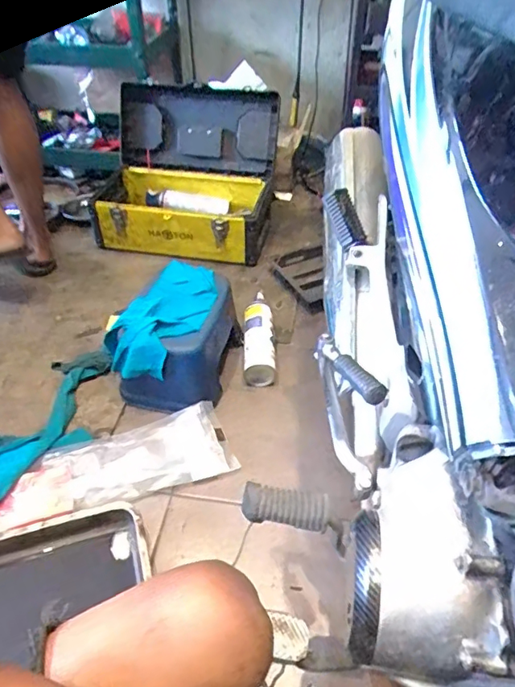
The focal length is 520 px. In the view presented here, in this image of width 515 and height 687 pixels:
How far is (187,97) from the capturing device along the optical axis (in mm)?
1344

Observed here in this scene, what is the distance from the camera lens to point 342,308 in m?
0.796

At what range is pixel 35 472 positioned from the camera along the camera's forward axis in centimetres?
90.6

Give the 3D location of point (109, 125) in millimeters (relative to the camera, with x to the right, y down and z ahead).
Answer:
(-492, -721, 1709)

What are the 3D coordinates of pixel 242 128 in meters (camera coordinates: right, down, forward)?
(-0.042, -0.602, 1.442)

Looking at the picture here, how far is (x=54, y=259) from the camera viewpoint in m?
1.379

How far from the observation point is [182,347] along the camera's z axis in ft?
3.174

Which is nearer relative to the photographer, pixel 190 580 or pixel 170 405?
pixel 190 580

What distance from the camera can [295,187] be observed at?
173.6cm

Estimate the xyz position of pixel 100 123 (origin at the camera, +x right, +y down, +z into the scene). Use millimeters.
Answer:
(-512, -716, 1678)

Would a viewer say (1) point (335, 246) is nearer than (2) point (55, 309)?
Yes

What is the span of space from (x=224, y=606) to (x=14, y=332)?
1.052 m

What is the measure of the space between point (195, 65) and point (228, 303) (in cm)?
93.4

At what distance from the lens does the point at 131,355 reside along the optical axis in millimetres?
966

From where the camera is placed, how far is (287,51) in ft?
5.342

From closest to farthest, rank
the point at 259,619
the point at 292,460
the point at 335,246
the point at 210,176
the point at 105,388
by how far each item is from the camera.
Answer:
1. the point at 259,619
2. the point at 335,246
3. the point at 292,460
4. the point at 105,388
5. the point at 210,176

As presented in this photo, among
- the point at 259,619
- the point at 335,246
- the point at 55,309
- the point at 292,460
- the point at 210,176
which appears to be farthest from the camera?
the point at 210,176

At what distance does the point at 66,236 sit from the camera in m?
1.515

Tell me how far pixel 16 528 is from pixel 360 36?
4.451ft

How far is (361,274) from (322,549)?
0.438m

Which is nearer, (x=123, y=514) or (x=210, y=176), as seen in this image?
(x=123, y=514)

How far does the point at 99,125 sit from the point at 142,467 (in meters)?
1.254

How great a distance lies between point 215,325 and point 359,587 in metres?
0.674
